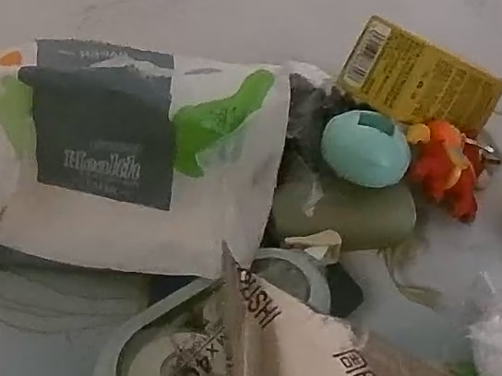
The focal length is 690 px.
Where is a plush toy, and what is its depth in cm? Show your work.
Location: (446, 159)
Opposite edges: (442, 121), (448, 211)
Size in pixels = sqrt((448 - 442)**2 + (211 - 121)**2) = 90 px
Physical size ~ 3.5 cm
Depth = focal length * physical size / size in pixels = 690 * 3.5 / 90 = 26.8 cm
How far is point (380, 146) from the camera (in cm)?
22.4
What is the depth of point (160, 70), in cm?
19.0
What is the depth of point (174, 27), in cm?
32.8
